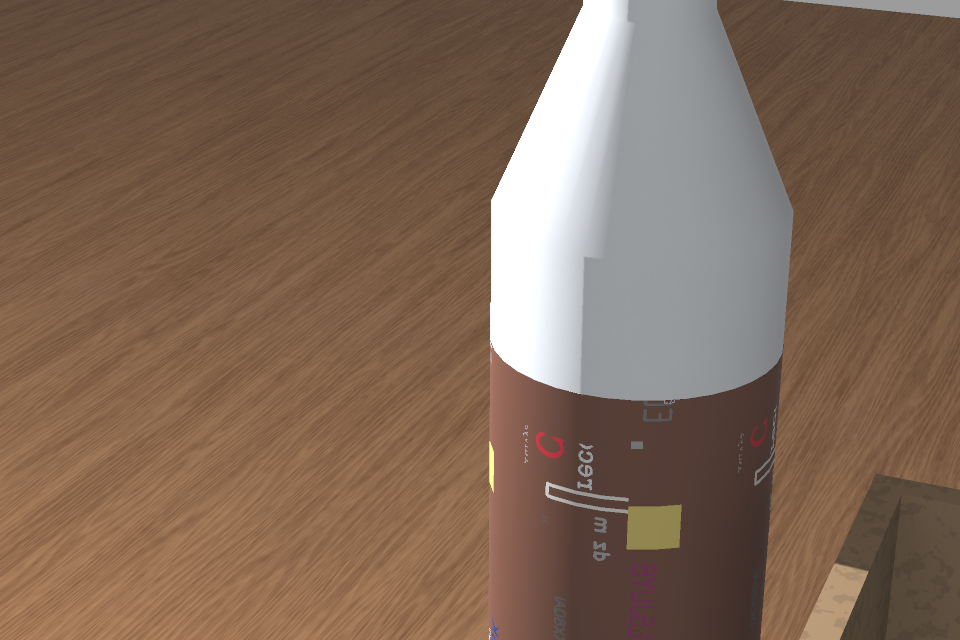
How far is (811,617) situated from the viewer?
39.7 cm

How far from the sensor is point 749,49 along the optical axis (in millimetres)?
4440

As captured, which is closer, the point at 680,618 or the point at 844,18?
the point at 680,618

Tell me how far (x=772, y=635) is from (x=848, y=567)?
1.703 meters

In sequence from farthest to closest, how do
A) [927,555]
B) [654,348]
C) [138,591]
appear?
1. [138,591]
2. [927,555]
3. [654,348]

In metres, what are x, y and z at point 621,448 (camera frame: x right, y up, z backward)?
(0.035, -0.031, -0.434)

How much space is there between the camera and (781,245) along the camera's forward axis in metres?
0.432

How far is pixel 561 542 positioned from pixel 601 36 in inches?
5.02

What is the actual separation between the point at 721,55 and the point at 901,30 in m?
4.375

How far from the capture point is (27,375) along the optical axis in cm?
270.6

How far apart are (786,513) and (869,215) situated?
116.8 cm

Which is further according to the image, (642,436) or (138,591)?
(138,591)

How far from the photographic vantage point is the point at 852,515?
2.326m

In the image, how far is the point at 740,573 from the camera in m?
0.461

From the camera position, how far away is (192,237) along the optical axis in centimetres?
324.0

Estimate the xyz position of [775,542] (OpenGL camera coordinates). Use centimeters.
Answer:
(37.6, -28.3, -226.3)

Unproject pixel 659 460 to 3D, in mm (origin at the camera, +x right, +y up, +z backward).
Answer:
(44, -34, -435)

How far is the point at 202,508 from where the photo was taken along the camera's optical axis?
7.669 feet

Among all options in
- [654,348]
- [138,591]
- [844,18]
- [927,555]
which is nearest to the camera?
[654,348]

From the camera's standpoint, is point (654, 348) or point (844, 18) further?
point (844, 18)

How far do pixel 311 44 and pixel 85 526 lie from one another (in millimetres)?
2380

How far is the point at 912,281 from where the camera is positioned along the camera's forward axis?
3.058 m

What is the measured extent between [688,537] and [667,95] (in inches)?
4.40
